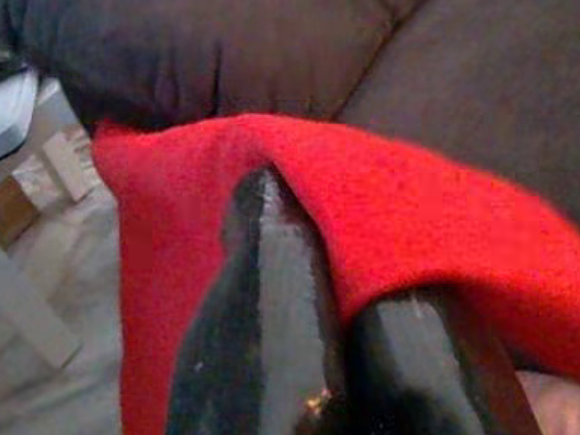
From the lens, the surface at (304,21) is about 378 millimetres away.
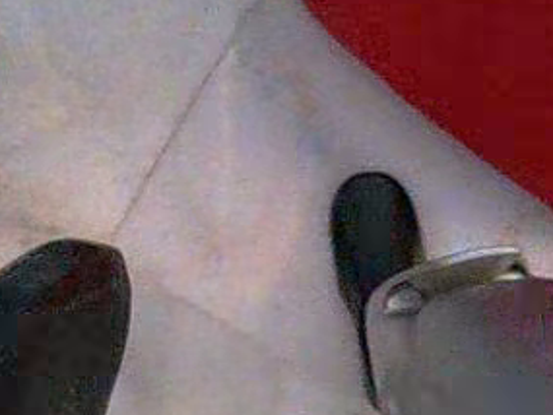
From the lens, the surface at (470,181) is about 609 millimetres away.
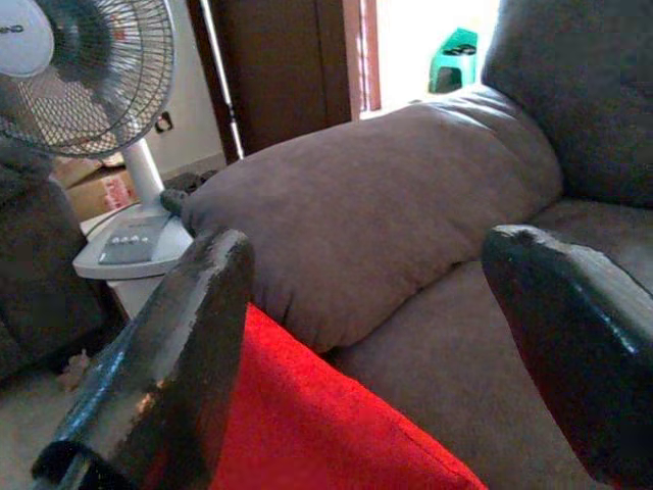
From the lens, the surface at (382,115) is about 623 millimetres away.
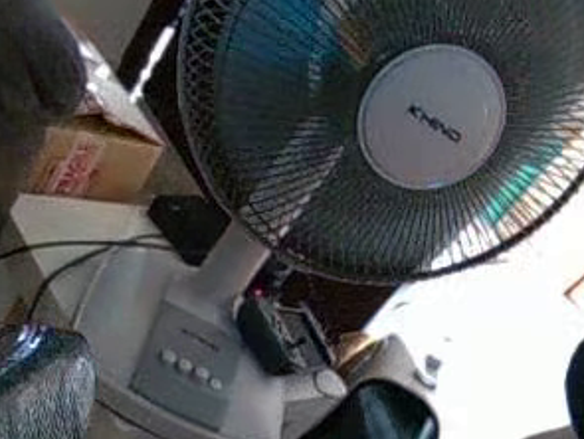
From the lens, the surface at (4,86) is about 743 millimetres away.
